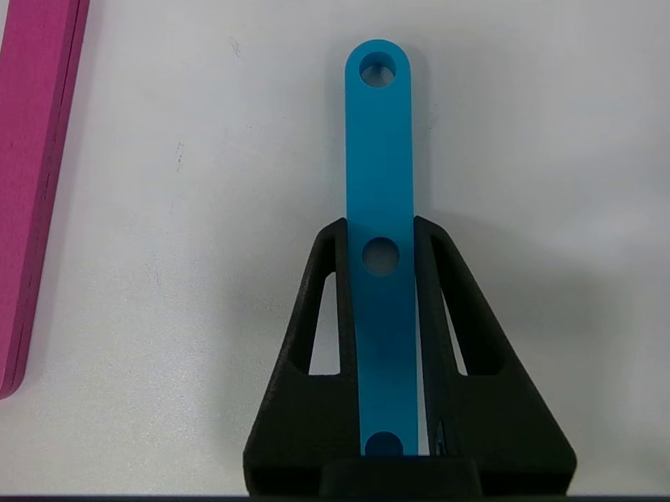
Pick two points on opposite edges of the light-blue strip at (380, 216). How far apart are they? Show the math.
True size ≈ 10.1 cm
Endpoints: (376, 40), (386, 431)
Apparent size = √((386 - 376)² + (431 - 40)²) = 391 px
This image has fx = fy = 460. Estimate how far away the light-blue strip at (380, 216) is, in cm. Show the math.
Depth = focal length × true size / apparent size = 460 × 10.1 / 391 = 11.9 cm
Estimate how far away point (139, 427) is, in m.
0.12
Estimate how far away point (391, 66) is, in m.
0.12
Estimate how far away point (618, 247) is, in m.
0.12
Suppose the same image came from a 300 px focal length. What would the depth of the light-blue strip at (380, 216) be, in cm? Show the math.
Depth = focal length × true size / apparent size = 300 × 10.1 / 391 = 7.7 cm
